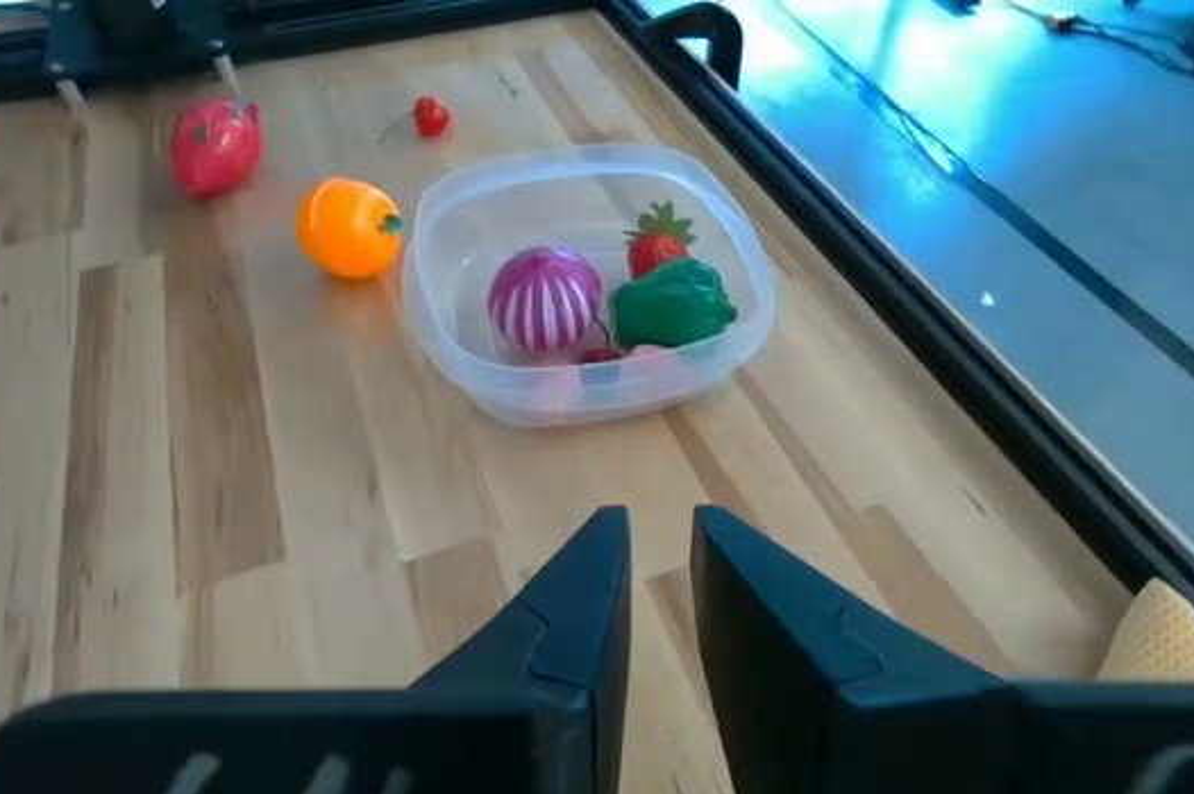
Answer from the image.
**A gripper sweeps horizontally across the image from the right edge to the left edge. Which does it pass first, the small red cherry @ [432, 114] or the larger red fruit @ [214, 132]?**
the small red cherry

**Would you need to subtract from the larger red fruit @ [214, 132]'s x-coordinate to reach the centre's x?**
no

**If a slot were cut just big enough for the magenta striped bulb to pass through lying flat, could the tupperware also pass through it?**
no

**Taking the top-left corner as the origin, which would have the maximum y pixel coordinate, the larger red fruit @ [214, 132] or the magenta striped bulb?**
the magenta striped bulb

